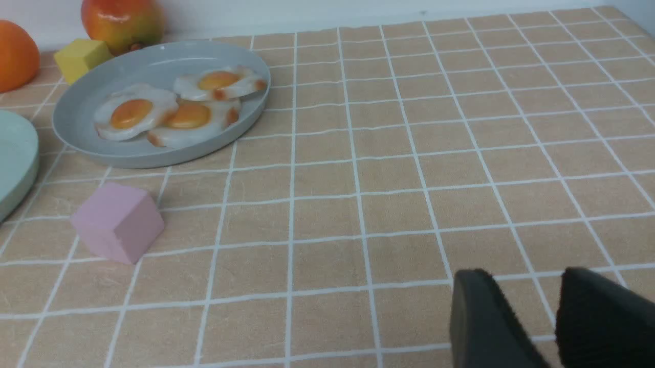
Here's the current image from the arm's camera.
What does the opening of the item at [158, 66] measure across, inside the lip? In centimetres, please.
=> 17.5
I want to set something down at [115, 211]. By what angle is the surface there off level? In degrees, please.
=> 1
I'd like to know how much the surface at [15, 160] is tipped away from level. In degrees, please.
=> 9
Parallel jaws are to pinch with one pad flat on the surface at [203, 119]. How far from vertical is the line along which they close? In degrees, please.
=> 12
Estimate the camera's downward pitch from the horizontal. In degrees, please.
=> 43
